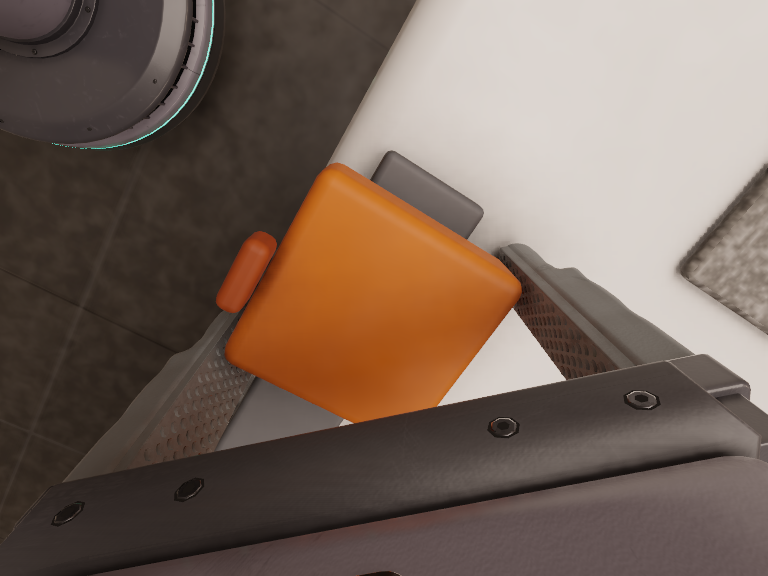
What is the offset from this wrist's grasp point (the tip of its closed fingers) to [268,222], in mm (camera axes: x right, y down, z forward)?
(-241, -145, 737)

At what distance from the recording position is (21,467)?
1135 mm

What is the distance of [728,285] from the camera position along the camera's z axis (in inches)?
7.22

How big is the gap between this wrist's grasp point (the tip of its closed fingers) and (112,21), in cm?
61.3

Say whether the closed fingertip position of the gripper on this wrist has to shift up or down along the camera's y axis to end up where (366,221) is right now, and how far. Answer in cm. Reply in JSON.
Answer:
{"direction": "up", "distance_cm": 2.6}

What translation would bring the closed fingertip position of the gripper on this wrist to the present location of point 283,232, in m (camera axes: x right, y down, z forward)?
(-0.212, -0.125, 0.745)

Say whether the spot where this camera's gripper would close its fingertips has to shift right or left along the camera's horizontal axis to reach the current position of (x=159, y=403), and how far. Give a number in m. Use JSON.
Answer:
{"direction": "left", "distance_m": 0.058}

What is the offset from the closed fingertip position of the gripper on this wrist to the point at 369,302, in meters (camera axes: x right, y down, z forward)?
(-0.001, -0.001, -0.046)

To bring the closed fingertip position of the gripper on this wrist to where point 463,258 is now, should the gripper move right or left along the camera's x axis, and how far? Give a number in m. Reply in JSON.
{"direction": "right", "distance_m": 0.028}

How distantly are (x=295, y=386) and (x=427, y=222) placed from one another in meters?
0.071

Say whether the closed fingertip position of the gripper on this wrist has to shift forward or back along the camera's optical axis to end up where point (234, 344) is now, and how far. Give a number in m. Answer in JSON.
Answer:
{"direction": "back", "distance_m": 0.041}

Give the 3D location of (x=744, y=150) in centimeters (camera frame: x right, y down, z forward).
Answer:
(14.2, -5.4, 17.2)

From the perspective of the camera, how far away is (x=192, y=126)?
2.800 ft

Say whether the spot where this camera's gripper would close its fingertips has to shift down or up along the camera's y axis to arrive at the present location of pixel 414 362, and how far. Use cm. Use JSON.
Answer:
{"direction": "down", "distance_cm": 1.9}

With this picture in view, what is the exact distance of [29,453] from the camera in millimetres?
1120

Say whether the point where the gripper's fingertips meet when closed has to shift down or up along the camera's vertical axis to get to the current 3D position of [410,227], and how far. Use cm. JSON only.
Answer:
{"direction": "up", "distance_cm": 2.4}

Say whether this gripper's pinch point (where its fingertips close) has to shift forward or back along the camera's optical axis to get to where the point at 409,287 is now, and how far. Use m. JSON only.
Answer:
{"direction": "back", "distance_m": 0.047}

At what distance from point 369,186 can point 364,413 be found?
79 millimetres

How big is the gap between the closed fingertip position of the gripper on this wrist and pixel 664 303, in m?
0.129

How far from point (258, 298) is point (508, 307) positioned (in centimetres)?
8.1
